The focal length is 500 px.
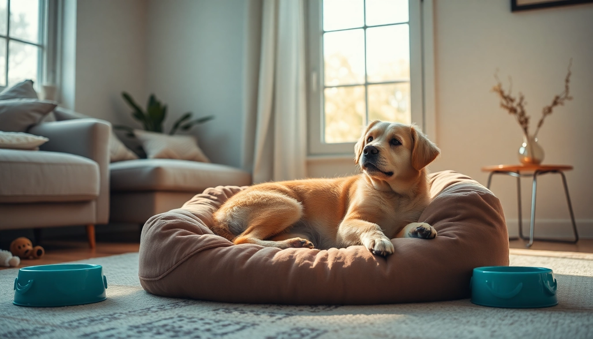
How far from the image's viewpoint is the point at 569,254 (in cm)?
287

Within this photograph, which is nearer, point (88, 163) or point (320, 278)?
point (320, 278)

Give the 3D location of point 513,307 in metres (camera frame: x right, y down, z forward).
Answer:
(0.60, 0.38, 1.39)

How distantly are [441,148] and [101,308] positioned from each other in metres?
3.35

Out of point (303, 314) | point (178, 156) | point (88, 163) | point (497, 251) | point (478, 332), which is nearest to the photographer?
point (478, 332)

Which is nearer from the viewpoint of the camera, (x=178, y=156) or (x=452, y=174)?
(x=452, y=174)

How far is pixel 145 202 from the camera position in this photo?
3668 millimetres

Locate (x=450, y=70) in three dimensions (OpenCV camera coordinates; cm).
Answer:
(130, -84, 425)

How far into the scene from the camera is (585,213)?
390 cm

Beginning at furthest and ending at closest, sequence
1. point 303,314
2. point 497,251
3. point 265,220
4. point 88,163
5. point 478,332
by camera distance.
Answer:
point 88,163
point 265,220
point 497,251
point 303,314
point 478,332

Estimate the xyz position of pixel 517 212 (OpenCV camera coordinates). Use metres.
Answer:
(1.79, 0.35, 4.06)

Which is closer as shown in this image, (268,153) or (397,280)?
(397,280)

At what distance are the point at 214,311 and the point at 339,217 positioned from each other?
3.13ft

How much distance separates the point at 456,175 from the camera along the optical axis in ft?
7.22

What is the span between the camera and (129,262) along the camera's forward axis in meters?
2.56

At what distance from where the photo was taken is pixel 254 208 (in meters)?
2.12

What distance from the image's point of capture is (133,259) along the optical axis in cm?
268

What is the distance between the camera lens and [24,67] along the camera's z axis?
13.9 feet

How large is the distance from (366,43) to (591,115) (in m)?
1.91

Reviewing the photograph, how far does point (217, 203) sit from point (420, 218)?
0.98 meters

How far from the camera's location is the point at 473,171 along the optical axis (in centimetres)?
416

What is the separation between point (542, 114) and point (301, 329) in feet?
11.6

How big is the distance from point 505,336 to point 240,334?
0.58 meters
